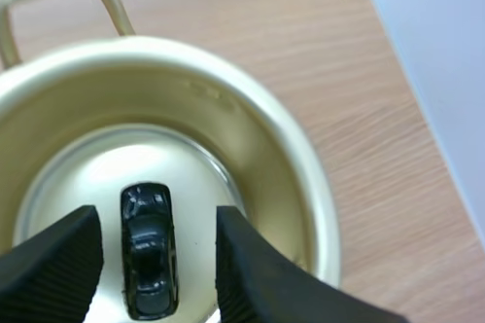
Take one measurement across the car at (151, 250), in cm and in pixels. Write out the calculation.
True span ≈ 2.4 cm
Endpoints: (123, 252), (175, 249)
Span in the image = √((175 − 123)² + (252 − 249)²) = 52 px
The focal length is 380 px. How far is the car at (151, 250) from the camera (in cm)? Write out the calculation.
Distance from the camera = focal length × true span / span in the image = 380 × 2.4 / 52 = 17.5 cm
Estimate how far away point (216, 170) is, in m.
0.221
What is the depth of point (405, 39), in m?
0.260
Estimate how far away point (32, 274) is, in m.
0.071
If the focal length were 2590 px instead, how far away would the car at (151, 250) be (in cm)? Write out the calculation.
Distance from the camera = focal length × true span / span in the image = 2590 × 2.4 / 52 = 119.5 cm
